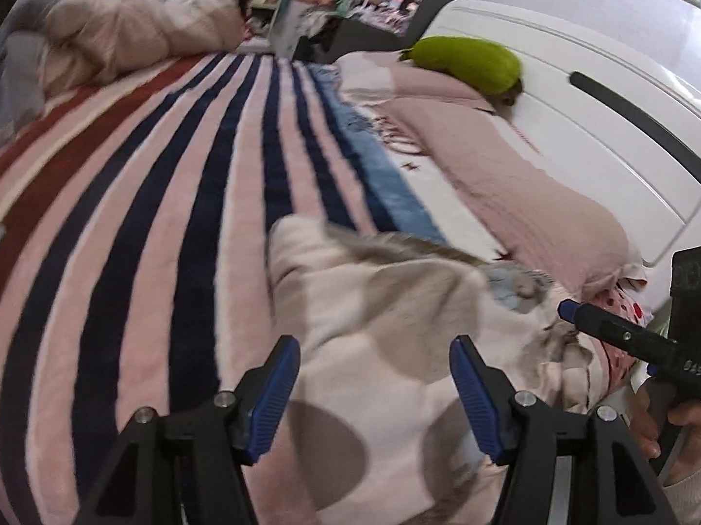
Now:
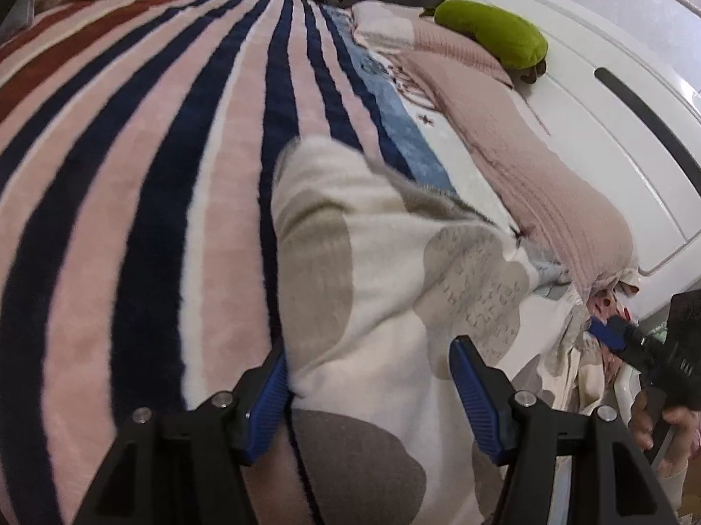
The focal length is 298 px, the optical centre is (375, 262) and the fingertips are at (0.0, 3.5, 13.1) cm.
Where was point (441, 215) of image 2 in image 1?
[387, 260]
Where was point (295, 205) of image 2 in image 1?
[277, 270]
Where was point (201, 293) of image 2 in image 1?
[229, 332]
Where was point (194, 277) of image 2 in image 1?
[224, 321]
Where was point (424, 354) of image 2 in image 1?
[385, 366]
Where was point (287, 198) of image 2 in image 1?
[273, 266]
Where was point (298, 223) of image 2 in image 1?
[279, 282]
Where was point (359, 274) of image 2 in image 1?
[312, 312]
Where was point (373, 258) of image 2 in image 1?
[323, 301]
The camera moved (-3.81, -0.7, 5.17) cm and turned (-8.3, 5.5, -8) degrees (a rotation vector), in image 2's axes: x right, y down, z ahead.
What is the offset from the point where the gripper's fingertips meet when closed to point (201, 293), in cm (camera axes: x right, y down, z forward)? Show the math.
In image 1: (229, 332)
Lens distortion: too large to triangulate
Estimated depth ≈ 11.6 cm
Right of the camera ≈ -7.7 cm
Down from the camera ≈ 1.4 cm
From the fingertips = (right, down, depth) - fingertips = (-7.7, 1.4, 11.6) - (0.0, 3.5, 13.1) = (-7.7, -2.1, -1.5) cm
Would the fingertips close on that exact spot? no
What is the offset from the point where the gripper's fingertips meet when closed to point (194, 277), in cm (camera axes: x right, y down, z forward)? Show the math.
In image 1: (224, 321)
Lens distortion: too large to triangulate
Estimated depth ≈ 11.8 cm
Right of the camera ≈ -8.3 cm
Down from the camera ≈ 0.7 cm
From the fingertips = (right, down, depth) - fingertips = (-8.3, 0.7, 11.8) - (0.0, 3.5, 13.1) = (-8.3, -2.8, -1.3) cm
Would the fingertips close on that exact spot? no
